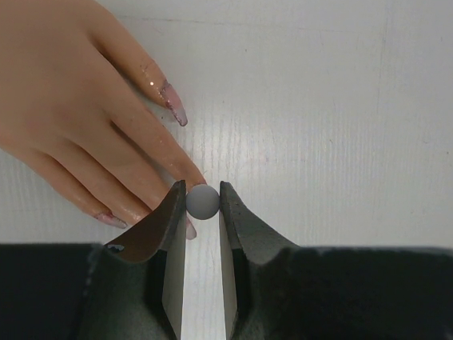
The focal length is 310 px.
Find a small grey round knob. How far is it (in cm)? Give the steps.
Location: (202, 200)
Endpoints: (202, 185), (202, 219)
Size in pixels = 219 - 185 = 34 px
Physical size ≈ 1.4 cm
Depth = focal length * physical size / size in pixels = 310 * 1.4 / 34 = 12.8 cm
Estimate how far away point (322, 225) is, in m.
0.224
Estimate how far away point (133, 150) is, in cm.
16.9
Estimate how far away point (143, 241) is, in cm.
8.2
